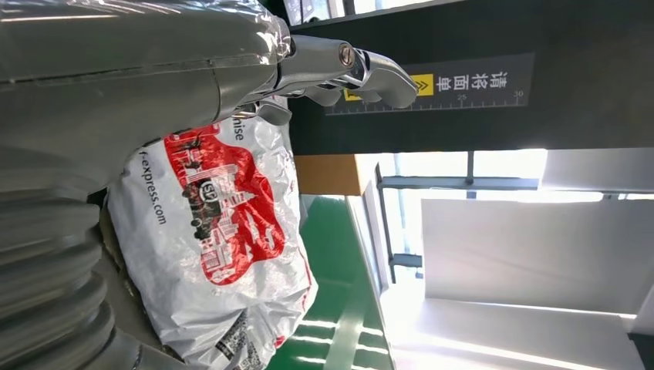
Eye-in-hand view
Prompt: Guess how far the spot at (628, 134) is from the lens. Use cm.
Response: 29.3

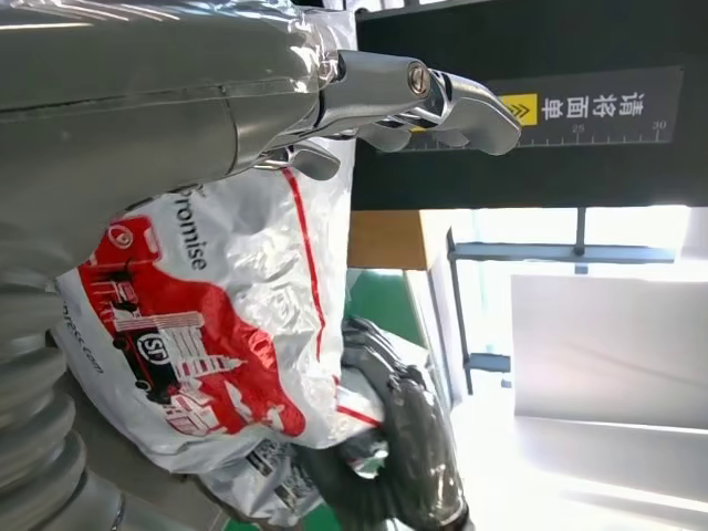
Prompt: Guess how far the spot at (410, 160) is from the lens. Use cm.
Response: 38.0

